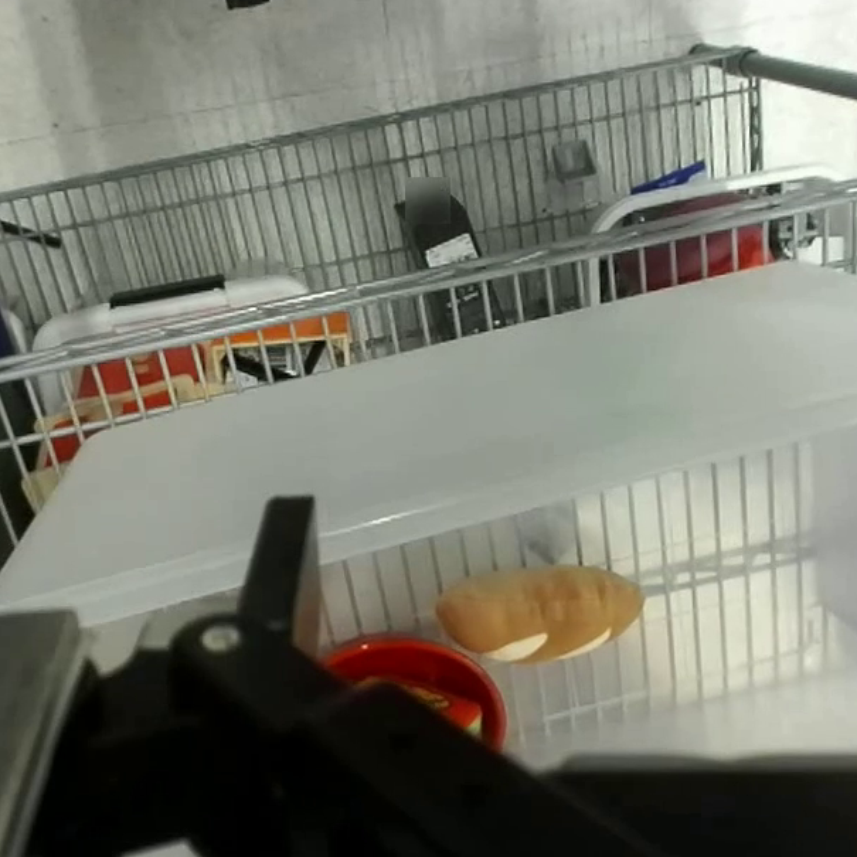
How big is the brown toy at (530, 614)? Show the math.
True span ~ 13.9 cm
Edge pixels: (439, 624), (642, 604)
Apparent span = sqrt((642 - 439)**2 + (624 - 604)**2) = 204 px
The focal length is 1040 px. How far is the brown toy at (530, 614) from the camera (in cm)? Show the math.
Distance from the camera = focal length * true span / apparent span = 1040 * 13.9 / 204 = 70.9 cm
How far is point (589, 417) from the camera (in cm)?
46.8
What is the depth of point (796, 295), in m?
0.583
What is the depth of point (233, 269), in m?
1.337
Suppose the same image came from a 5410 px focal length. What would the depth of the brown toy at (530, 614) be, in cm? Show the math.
Distance from the camera = focal length * true span / apparent span = 5410 * 13.9 / 204 = 368.6 cm
